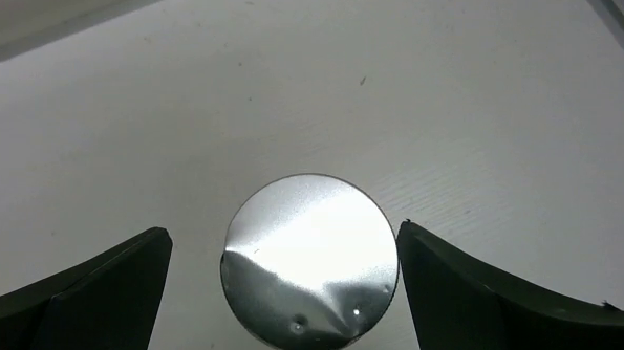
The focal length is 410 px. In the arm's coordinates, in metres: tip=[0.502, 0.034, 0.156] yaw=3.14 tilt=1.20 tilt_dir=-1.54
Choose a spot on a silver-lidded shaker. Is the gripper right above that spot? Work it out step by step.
Silver-lidded shaker: pixel (310, 262)
Going straight down, the gripper lands at: (282, 235)
Gap right in the picture ≈ 0.011 m
Gap up in the picture ≈ -0.012 m
Picture right, in the arm's axes = (cos(yaw), sin(yaw)) = (cos(3.14), sin(3.14)) = (-1.000, 0.002)
Picture up, in the arm's axes = (-sin(yaw), cos(yaw)) = (-0.002, -1.000)
Move = gap right × picture right + gap up × picture up = 0.011 × (-1.000, 0.002) + (-0.012) × (-0.002, -1.000) = (-0.011, 0.012) m
New position = tip + move = (0.502, 0.034) + (-0.011, 0.012) = (0.491, 0.046) m
Length of the move = √((-0.011)² + 0.012²) = 0.016 m
Lined up (within 0.02 m)? 0.016 < 0.02, so yes
